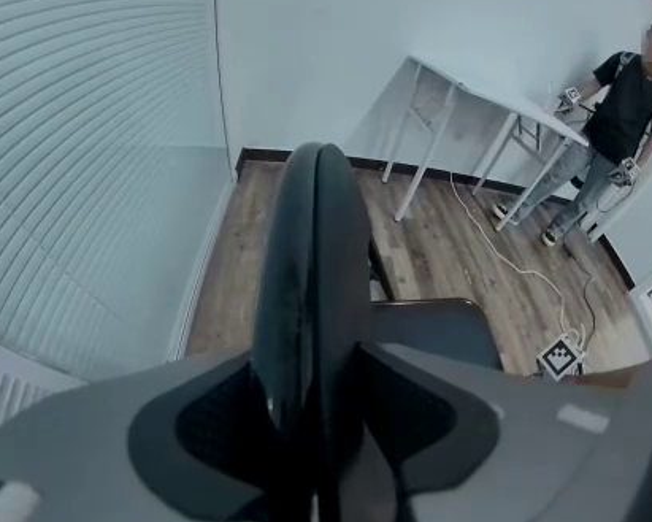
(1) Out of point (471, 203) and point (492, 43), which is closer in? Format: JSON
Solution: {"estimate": "point (492, 43)"}
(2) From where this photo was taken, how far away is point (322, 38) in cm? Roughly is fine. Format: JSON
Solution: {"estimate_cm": 81}
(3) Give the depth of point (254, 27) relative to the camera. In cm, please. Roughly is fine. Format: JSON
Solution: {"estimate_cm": 75}
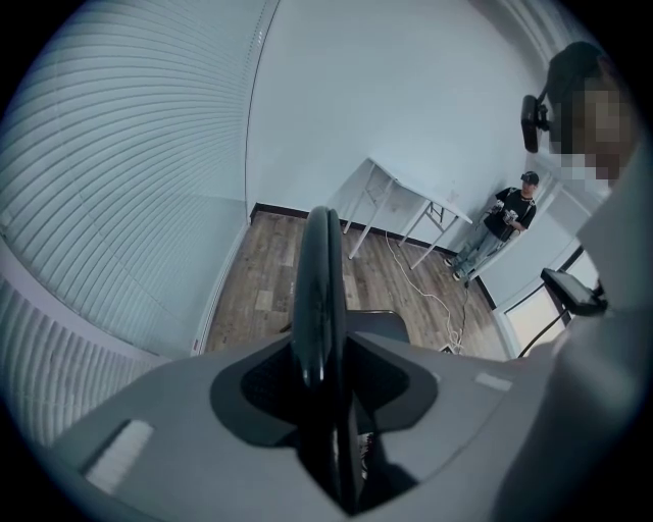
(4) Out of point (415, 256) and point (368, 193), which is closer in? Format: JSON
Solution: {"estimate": "point (368, 193)"}
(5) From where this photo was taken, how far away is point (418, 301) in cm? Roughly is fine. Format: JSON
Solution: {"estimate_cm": 121}
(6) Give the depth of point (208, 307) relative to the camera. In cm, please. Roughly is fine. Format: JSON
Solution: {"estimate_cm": 70}
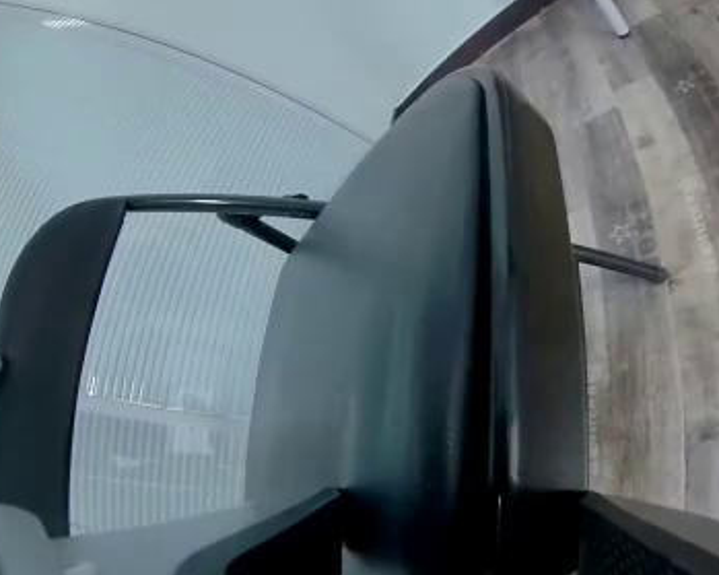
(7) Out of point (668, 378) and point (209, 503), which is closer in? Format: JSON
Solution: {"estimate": "point (668, 378)"}
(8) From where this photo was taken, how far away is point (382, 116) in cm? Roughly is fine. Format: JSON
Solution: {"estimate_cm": 129}
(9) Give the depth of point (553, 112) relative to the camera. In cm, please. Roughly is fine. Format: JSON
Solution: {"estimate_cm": 56}
